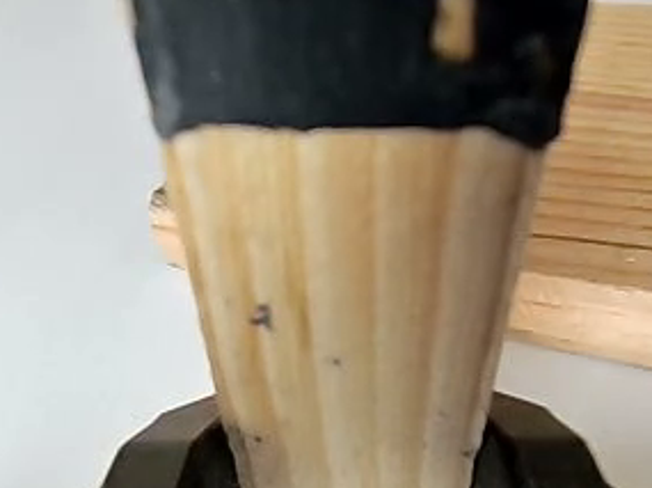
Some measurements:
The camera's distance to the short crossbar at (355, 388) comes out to 64 millimeters.
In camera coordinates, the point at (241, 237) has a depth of 57 millimeters.
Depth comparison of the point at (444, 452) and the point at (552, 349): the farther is the point at (552, 349).
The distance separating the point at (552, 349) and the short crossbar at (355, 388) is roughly 116 millimeters.
